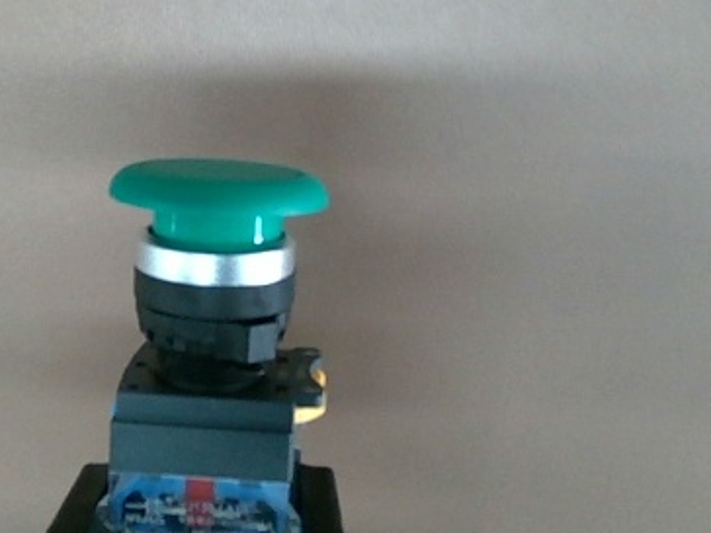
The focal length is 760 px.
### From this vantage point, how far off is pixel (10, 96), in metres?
About 0.239 m.

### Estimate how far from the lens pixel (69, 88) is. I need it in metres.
About 0.239 m.

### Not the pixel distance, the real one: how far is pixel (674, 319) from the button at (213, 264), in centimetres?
About 19.5 cm.

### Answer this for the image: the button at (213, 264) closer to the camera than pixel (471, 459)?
Yes.

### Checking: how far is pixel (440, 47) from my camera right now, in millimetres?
About 243 mm.

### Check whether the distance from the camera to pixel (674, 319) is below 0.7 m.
Yes.

